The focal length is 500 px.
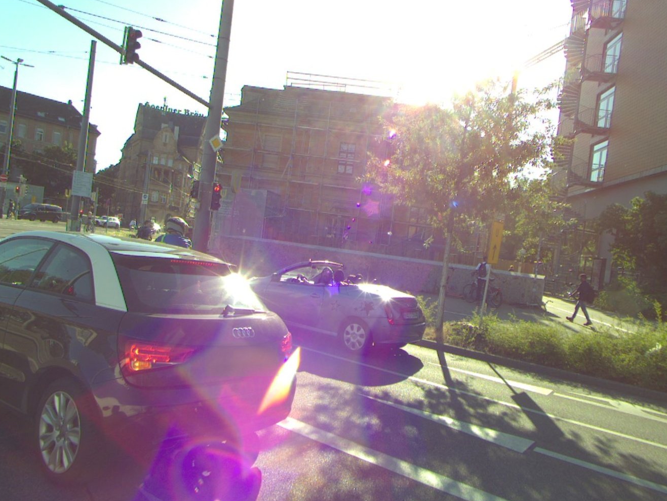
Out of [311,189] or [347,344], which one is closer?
[347,344]

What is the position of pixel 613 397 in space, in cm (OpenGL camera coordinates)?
(436, -220, -774)

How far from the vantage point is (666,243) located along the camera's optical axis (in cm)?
2315

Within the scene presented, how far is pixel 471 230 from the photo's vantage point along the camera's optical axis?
11.6 m

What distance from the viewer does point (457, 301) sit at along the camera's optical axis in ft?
63.2

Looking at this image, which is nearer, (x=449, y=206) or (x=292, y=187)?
(x=449, y=206)

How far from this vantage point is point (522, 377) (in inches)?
330

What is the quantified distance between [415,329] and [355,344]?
1.08 m

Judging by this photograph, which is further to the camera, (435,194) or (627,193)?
(627,193)

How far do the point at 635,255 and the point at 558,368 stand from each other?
1974cm

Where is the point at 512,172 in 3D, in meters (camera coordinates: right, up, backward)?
(3.82, 1.60, -10.68)

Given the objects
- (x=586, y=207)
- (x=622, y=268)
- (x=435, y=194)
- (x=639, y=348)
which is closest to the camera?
(x=639, y=348)

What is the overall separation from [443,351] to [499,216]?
9.94ft

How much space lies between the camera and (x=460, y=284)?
828 inches

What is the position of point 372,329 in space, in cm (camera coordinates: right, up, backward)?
(64, -124, -811)

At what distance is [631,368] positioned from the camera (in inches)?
334

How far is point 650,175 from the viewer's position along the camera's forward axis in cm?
2835

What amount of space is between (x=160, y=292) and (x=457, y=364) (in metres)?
6.65

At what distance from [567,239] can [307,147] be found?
20824 millimetres

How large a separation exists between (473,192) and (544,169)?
7.00 ft

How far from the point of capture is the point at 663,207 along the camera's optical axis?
25.6 meters

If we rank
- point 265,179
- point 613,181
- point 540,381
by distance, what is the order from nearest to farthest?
1. point 540,381
2. point 613,181
3. point 265,179

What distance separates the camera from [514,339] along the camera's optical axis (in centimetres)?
971
